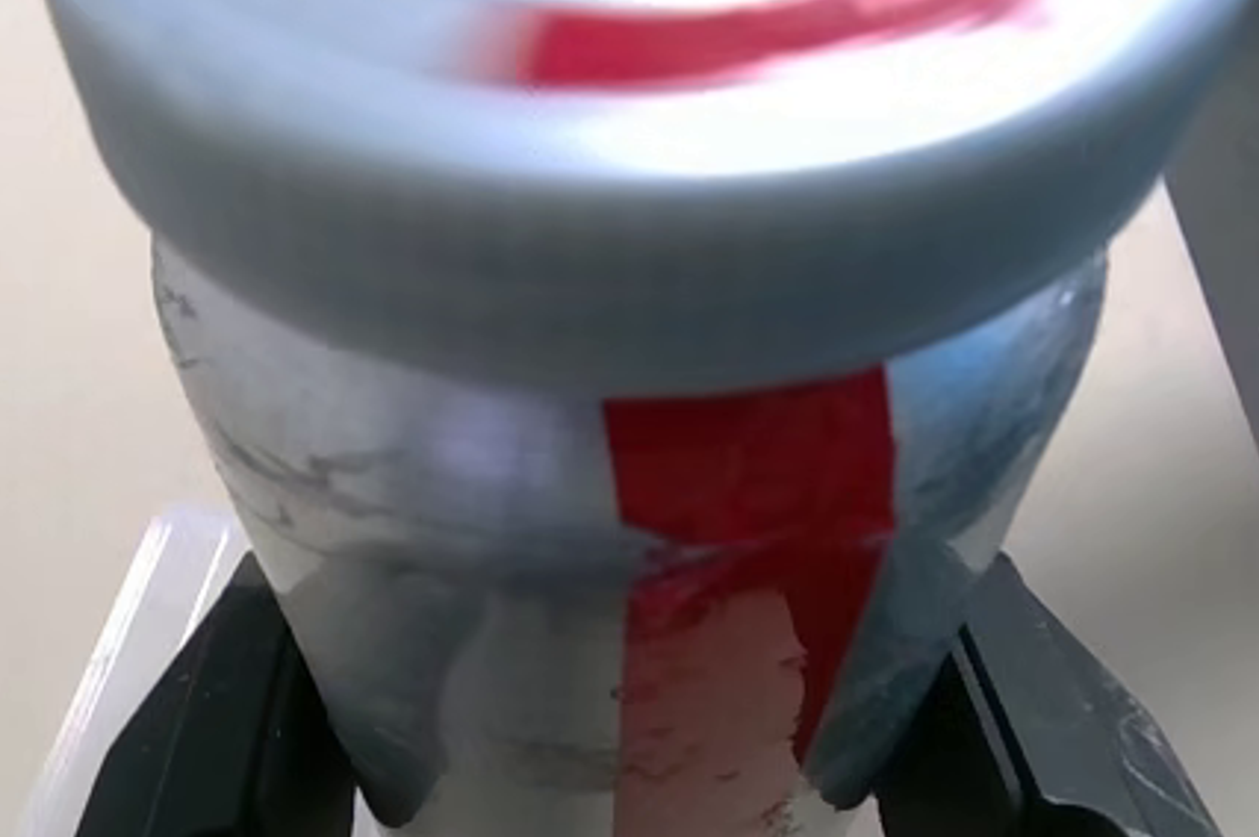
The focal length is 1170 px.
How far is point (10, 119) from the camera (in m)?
0.385
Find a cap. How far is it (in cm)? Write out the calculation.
Location: (558, 86)
Endpoints: (81, 89), (1198, 89)
Apparent span = 1198 - 81 = 1117 px
Real span ~ 5.0 cm
Distance from the camera = focal length * real span / apparent span = 1170 * 5.0 / 1117 = 5.2 cm
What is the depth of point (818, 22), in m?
0.049
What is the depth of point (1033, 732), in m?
0.082
